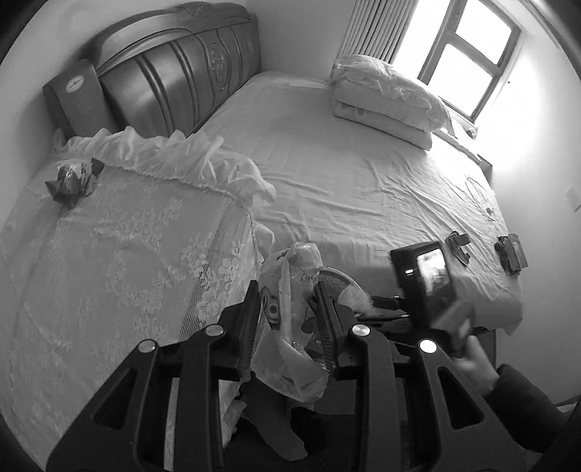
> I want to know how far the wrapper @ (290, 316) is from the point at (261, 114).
The distance is about 42 in.
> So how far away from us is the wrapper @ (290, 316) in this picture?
4 in.
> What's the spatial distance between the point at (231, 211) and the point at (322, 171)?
That's roughly 24 in.
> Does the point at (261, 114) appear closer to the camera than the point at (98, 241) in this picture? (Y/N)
N
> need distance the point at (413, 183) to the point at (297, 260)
About 39 in, straight-line.
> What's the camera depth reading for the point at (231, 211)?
Depth: 11 in.
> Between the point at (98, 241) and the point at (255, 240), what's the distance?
Looks like 10 in.
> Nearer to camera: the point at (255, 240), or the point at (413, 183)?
The point at (255, 240) is closer to the camera.
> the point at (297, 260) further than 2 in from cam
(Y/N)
Y
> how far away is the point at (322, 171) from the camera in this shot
It's 32 in away.
